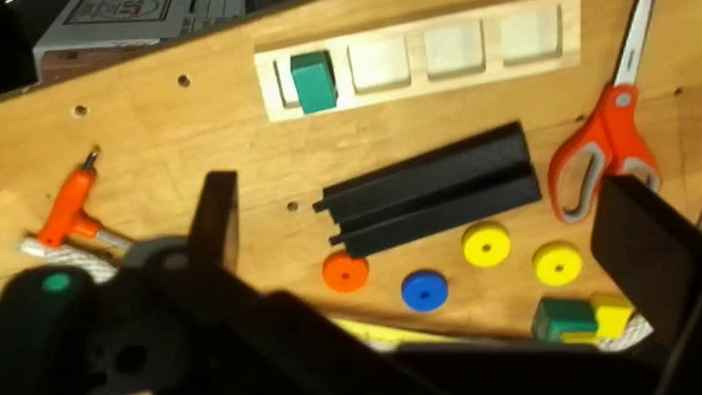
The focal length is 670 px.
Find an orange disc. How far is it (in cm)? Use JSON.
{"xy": [346, 271], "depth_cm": 53.7}
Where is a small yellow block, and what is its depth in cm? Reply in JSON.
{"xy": [608, 303], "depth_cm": 55.5}
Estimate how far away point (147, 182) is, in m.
0.512
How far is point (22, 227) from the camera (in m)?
0.532
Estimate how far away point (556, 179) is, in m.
0.498
